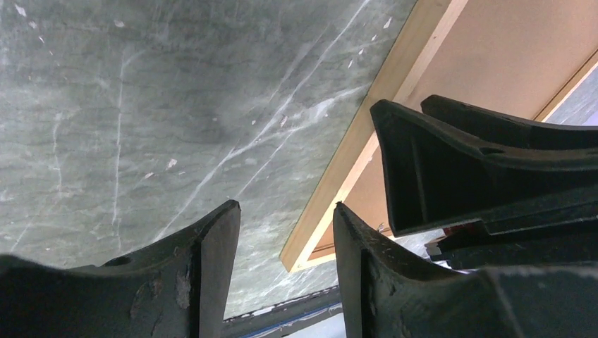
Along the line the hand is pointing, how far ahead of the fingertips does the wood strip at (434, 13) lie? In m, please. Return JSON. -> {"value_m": 0.10}
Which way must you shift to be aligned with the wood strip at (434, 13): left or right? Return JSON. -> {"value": "right"}
